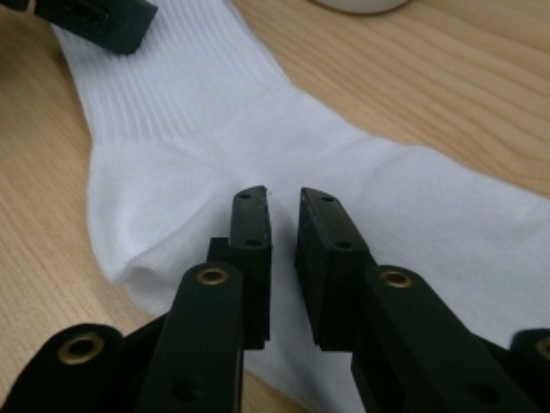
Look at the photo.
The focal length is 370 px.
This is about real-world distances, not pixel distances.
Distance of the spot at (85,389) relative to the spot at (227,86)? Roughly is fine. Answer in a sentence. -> A string stretched from the spot at (227,86) to the spot at (85,389) would measure 5 in.
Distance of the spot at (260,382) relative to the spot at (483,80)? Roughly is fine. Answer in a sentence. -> A string stretched from the spot at (483,80) to the spot at (260,382) would measure 5 in.
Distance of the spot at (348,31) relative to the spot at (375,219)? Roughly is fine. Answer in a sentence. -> A string stretched from the spot at (375,219) to the spot at (348,31) would measure 4 in.
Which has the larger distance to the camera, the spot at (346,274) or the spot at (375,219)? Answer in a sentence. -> Between the spot at (346,274) and the spot at (375,219), the more distant from the lens is the spot at (375,219).
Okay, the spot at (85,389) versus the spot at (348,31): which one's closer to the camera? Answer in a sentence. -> In the comparison between the spot at (85,389) and the spot at (348,31), the closer to the camera is the spot at (85,389).
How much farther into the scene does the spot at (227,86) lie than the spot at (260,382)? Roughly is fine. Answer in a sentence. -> The depth of the spot at (227,86) minus the depth of the spot at (260,382) comes out to 2 in.
